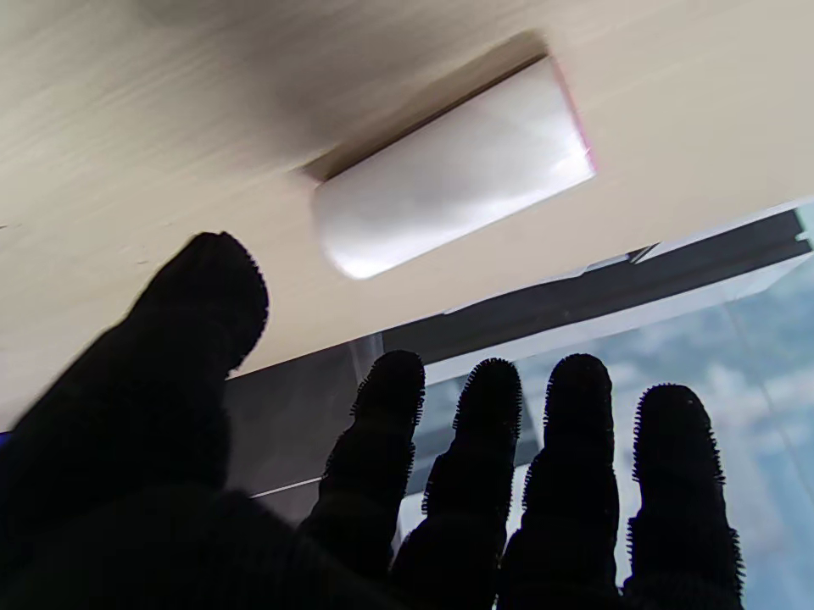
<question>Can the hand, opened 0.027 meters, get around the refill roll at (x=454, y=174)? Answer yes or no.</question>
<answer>no</answer>
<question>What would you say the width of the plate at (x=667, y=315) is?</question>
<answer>plate not found</answer>
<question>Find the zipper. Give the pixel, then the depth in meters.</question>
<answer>no zipper visible</answer>
